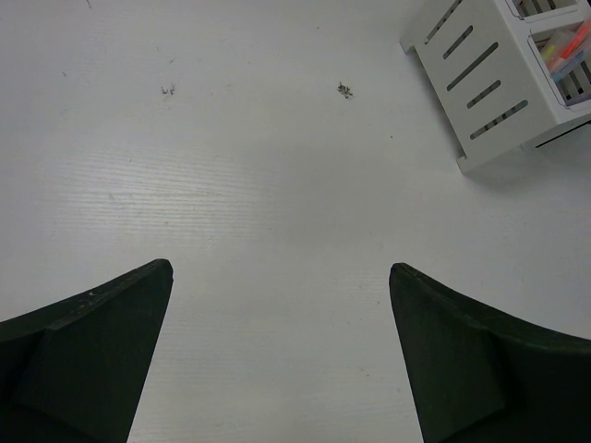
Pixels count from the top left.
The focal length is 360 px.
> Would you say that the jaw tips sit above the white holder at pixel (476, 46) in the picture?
No
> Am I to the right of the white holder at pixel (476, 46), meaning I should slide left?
No
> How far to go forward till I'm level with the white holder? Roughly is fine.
28 cm
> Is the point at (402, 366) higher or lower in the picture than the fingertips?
Lower
